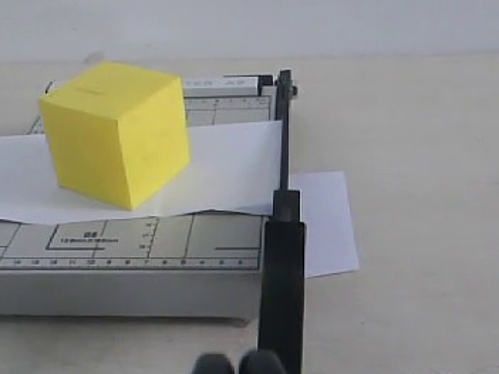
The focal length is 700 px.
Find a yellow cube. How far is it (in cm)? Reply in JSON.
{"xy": [117, 127], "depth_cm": 37.5}
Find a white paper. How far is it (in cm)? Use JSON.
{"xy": [0, 179], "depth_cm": 44.4}
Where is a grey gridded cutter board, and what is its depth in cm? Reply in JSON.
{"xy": [174, 266], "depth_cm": 36.3}
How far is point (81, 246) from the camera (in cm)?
38.3
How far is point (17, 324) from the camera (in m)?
0.390
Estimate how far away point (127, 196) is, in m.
0.403
